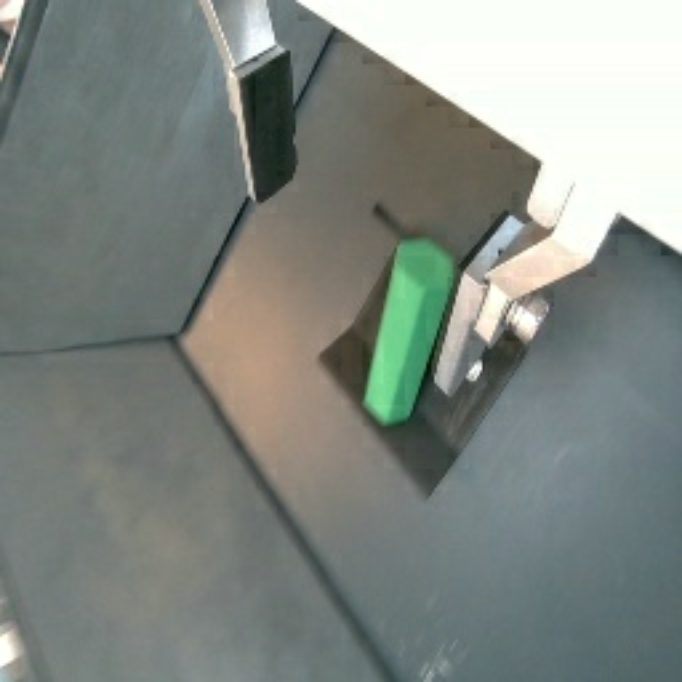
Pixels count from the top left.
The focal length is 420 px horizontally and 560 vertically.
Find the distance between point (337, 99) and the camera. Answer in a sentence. The depth is 384 millimetres.
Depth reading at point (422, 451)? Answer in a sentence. The depth is 316 millimetres.
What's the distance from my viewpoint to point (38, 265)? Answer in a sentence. The camera is 409 millimetres from point (38, 265).
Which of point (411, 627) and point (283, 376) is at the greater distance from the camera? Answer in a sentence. Point (283, 376), it's more distant.
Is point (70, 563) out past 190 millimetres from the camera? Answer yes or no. yes
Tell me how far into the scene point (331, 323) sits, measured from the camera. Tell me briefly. Maybe 380 millimetres.
